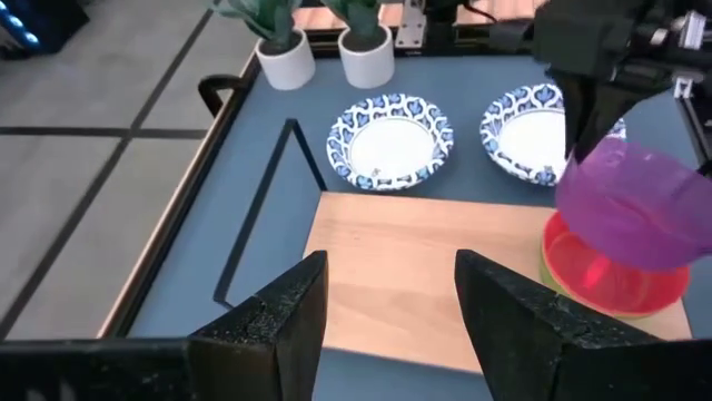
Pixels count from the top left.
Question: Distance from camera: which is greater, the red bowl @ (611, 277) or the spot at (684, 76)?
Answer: the red bowl @ (611, 277)

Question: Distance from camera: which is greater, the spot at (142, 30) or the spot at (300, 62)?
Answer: the spot at (142, 30)

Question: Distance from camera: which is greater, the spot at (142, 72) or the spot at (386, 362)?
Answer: the spot at (142, 72)

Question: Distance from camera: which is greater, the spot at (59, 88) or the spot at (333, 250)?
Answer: the spot at (59, 88)

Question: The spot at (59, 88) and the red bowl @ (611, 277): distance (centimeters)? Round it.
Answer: about 319 cm

